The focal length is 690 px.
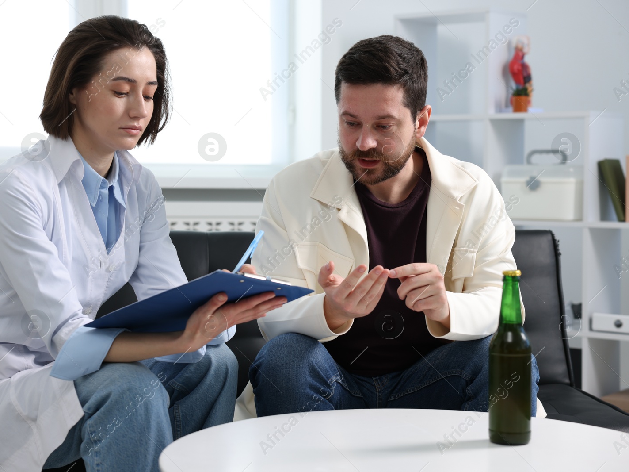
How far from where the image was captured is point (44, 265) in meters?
1.22

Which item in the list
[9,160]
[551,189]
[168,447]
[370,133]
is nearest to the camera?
[168,447]

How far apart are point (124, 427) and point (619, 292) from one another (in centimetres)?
227

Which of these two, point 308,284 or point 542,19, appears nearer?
point 308,284

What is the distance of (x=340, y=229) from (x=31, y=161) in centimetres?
70

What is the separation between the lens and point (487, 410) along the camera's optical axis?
54.6 inches

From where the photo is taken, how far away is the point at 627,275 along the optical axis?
9.58 ft

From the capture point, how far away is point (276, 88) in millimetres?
3034

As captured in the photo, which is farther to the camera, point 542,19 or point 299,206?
point 542,19

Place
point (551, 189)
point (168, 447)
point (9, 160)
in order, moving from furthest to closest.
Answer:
point (551, 189)
point (9, 160)
point (168, 447)

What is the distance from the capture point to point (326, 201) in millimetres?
1669

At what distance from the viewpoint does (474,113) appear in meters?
3.21

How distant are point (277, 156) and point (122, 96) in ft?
5.45

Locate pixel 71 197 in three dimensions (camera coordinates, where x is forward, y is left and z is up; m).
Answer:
(1.39, 0.50, 0.08)

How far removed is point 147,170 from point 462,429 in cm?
93

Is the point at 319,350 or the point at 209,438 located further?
the point at 319,350

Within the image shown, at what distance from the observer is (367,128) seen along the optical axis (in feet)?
5.32

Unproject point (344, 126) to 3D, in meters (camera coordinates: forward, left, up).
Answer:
(1.65, -0.07, 0.26)

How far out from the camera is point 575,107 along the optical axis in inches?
120

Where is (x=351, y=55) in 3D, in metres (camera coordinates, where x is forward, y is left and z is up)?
(1.65, -0.09, 0.43)

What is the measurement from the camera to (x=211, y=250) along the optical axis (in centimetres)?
187

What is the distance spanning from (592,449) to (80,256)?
993 mm

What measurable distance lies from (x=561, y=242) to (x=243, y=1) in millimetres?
1762
